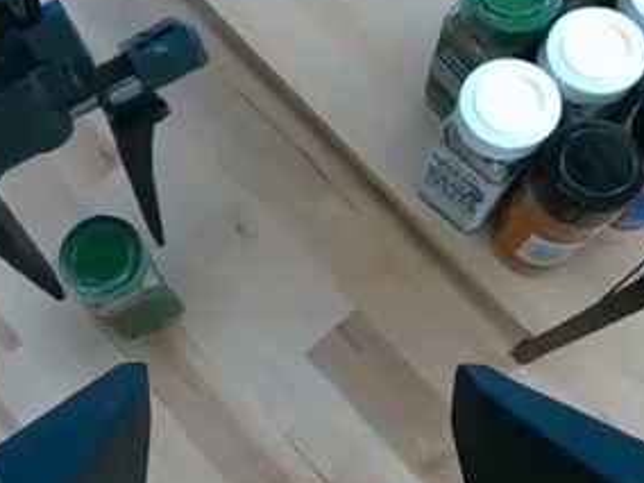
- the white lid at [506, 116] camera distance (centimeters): 32.5
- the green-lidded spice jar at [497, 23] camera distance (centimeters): 34.0
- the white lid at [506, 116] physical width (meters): 0.043
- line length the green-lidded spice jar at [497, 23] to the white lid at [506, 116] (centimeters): 4.9
